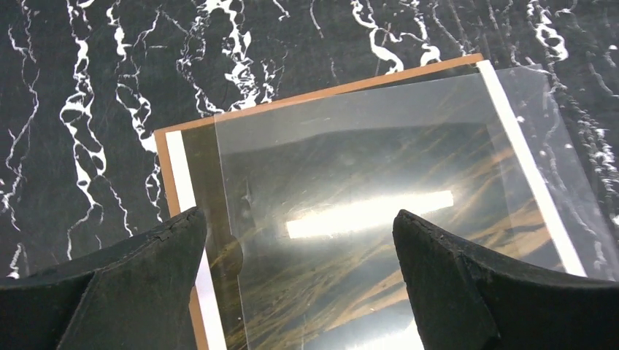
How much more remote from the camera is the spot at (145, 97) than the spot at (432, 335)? around 165 millimeters
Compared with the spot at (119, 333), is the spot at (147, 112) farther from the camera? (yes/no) yes
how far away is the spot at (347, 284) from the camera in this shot around 242 millimeters
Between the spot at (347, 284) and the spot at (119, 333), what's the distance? around 186 millimeters
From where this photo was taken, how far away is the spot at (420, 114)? around 278 millimeters
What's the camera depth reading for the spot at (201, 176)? around 255 millimeters
